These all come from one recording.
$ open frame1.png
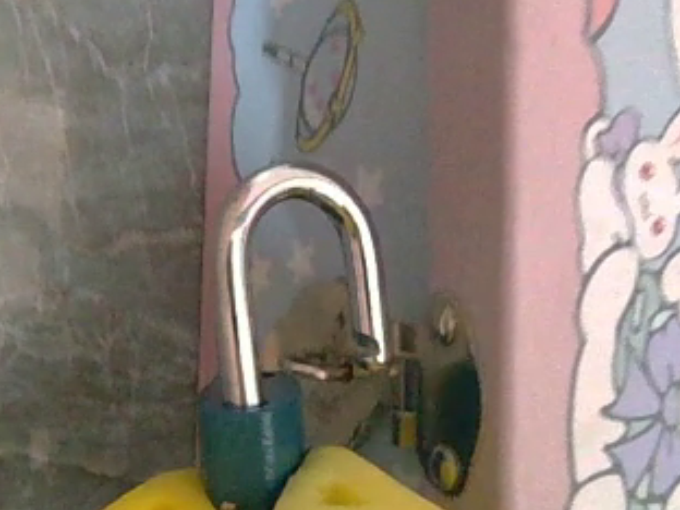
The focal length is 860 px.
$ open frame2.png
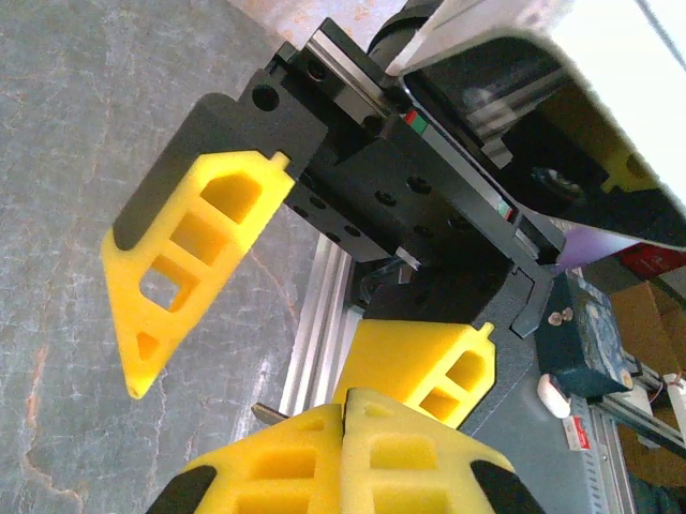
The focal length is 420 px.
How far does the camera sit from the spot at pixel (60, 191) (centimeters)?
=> About 35.0 cm
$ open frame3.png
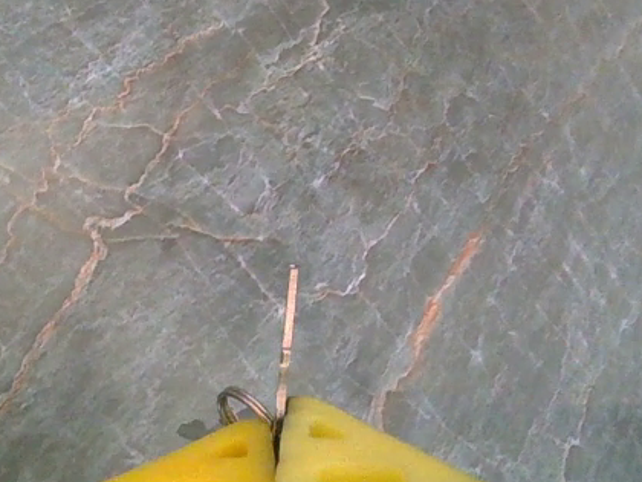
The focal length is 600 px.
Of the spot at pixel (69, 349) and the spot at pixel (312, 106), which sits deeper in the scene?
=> The spot at pixel (312, 106)
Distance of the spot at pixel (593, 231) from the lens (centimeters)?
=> About 26.5 cm
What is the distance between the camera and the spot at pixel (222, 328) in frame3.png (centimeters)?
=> About 14.8 cm
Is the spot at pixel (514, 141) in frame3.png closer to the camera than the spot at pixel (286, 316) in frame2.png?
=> Yes
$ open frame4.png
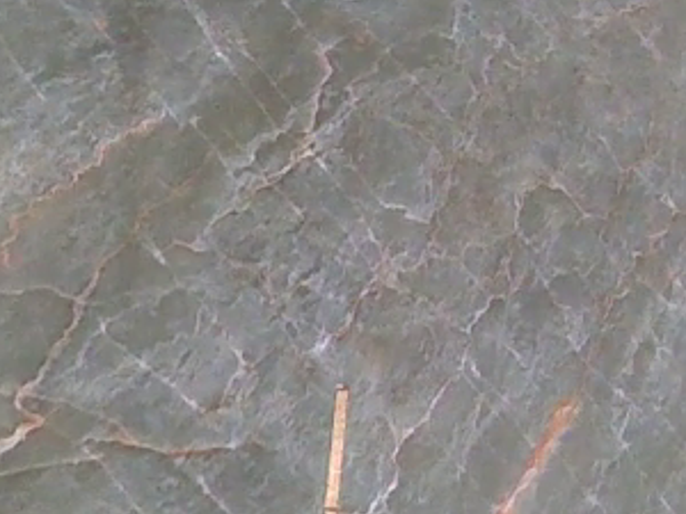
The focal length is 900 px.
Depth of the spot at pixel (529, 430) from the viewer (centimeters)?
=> About 19.9 cm
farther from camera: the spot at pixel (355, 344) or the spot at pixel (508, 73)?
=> The spot at pixel (508, 73)
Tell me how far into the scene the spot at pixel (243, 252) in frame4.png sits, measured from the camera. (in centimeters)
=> About 16.4 cm
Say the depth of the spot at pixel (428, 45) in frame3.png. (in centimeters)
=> About 21.6 cm
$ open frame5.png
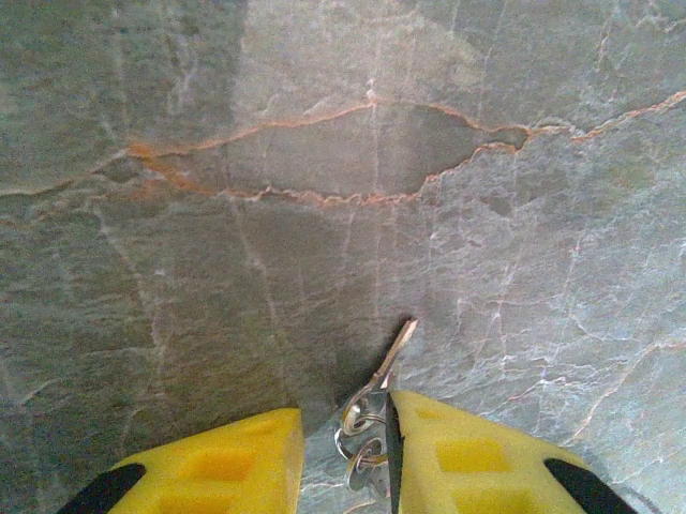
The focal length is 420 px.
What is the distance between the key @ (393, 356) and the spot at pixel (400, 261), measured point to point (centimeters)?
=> About 2.3 cm
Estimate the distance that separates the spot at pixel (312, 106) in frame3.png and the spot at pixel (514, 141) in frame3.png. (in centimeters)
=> About 9.9 cm
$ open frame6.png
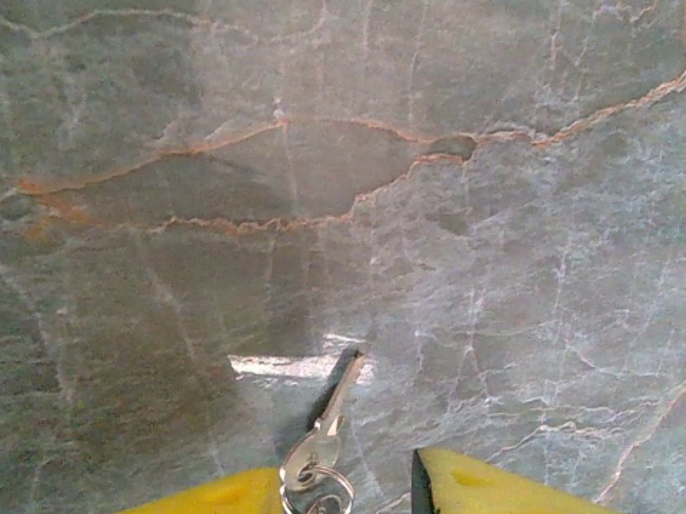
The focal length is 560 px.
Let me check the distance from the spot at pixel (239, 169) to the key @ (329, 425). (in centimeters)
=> About 5.4 cm
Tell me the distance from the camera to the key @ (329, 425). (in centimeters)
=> About 11.0 cm
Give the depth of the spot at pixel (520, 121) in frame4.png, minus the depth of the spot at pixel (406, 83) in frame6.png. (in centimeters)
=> 12.8 cm
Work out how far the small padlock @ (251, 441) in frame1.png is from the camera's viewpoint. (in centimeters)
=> About 8.4 cm
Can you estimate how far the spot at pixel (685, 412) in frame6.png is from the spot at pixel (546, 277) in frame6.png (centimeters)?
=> About 8.4 cm
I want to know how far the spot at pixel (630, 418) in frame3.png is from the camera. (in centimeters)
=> About 25.9 cm
